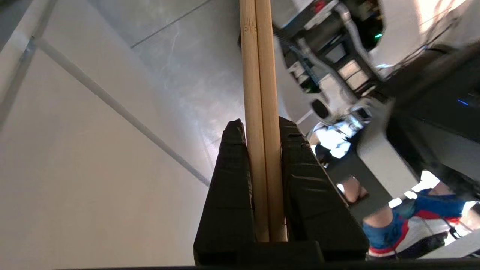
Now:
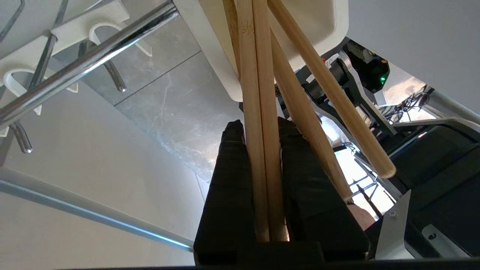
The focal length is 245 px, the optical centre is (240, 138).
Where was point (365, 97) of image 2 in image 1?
[360, 52]
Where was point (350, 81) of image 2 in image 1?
[346, 35]
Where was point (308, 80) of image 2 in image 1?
[306, 26]
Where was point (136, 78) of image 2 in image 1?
[147, 23]
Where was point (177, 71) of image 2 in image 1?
[186, 20]
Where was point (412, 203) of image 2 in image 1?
[392, 105]
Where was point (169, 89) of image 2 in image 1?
[177, 39]
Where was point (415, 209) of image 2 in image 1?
[394, 109]
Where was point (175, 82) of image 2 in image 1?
[183, 32]
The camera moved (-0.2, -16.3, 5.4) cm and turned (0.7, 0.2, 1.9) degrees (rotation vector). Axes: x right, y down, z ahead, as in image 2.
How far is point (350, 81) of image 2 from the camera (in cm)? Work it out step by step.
Same point in image 1: (346, 35)
Lens distortion: small
Without the rotation = (346, 35) rotated by (-0.7, -0.2, -1.9) degrees = (341, 35)
Parallax in y = 35 - 81 = -46 px
Pixels from centre = 35 - 138 = -103 px
Depth = (focal length * move down - pixels from centre * move ahead) / parallax = (245 * (-16.3) - (-103) * 5.4) / (-46) = (-3993.5 - (-556.2)) / (-46) = -3437.3 / (-46) = 74.7 cm
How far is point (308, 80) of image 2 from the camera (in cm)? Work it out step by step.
Same point in image 1: (306, 26)
Lens distortion: small
Without the rotation = (306, 26) rotated by (-0.7, -0.2, -1.9) degrees = (301, 28)
Parallax in y = 28 - 80 = -52 px
Pixels from centre = 28 - 138 = -110 px
Depth = (focal length * move down - pixels from centre * move ahead) / parallax = (245 * (-16.3) - (-110) * 5.4) / (-52) = (-3993.5 - (-594)) / (-52) = -3399.5 / (-52) = 65.4 cm
